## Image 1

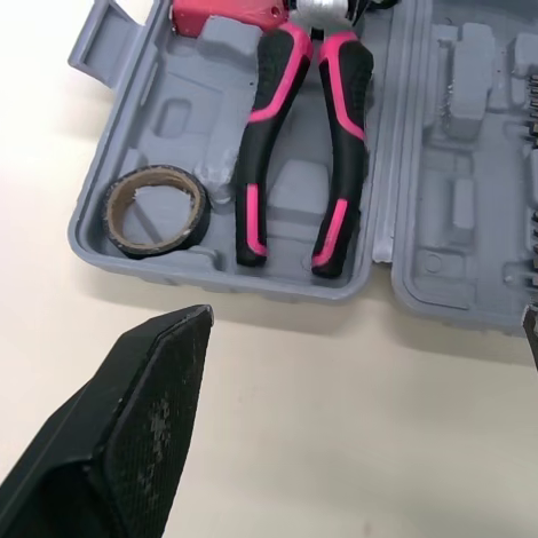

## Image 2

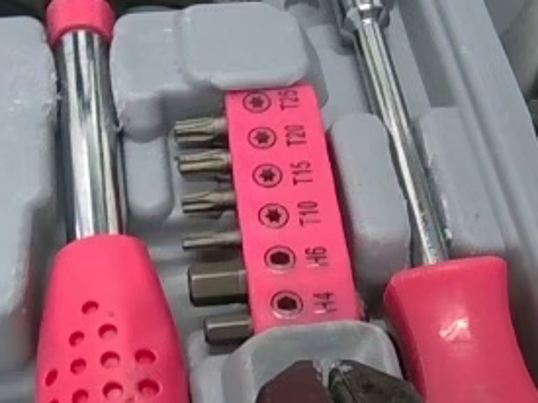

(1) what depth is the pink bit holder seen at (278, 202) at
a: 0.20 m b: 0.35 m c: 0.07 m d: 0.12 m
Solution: d
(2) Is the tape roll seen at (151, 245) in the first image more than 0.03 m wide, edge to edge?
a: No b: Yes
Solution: b
